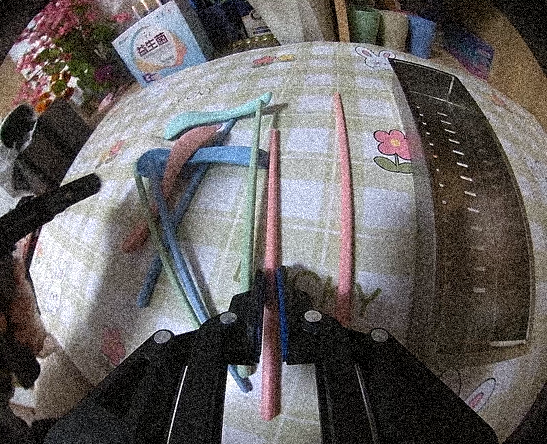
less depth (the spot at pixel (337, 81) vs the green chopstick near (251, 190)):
The green chopstick near (251, 190).
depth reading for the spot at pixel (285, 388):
9.9 cm.
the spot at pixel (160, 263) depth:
15.3 cm.
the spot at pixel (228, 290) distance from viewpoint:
13.4 cm.
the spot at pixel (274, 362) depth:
10.6 cm.
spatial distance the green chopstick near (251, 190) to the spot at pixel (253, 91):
17.0 cm.
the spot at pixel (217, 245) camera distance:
15.0 cm.
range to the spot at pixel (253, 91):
23.5 cm.
